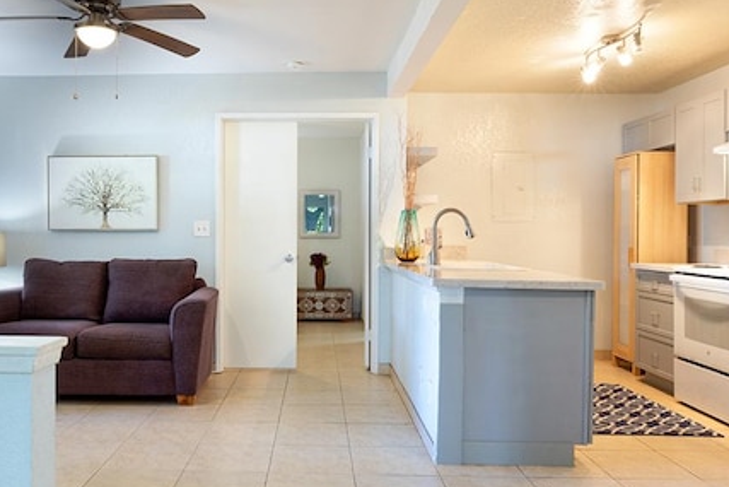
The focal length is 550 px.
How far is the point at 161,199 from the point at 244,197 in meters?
0.67

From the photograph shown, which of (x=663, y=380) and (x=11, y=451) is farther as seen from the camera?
(x=663, y=380)

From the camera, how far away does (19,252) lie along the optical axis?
4.14 meters

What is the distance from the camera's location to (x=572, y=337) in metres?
2.71

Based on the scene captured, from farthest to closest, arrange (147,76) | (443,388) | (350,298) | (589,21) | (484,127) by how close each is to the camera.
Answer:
(350,298) → (484,127) → (147,76) → (589,21) → (443,388)

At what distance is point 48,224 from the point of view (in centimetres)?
414

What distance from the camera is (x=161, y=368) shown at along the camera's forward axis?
133 inches

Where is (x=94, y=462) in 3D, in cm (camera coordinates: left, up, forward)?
(128, -104, 249)

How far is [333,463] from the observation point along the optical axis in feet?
8.61

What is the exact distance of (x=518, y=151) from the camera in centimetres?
505

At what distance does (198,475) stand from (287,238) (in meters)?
2.30

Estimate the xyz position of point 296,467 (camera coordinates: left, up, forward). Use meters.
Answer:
(0.32, -1.04, 2.56)

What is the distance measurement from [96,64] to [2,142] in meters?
1.06

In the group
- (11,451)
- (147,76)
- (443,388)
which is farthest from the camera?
(147,76)

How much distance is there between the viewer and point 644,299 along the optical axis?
447 cm

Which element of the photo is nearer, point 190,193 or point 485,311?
point 485,311

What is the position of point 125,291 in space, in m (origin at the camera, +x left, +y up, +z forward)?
(1.75, -0.35, 3.86)

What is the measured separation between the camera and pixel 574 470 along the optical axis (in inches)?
107

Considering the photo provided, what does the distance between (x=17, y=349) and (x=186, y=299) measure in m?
2.53

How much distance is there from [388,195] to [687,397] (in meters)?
2.39

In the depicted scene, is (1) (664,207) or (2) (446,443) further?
(1) (664,207)

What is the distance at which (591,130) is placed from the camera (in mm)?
5128

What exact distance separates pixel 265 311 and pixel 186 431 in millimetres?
1559
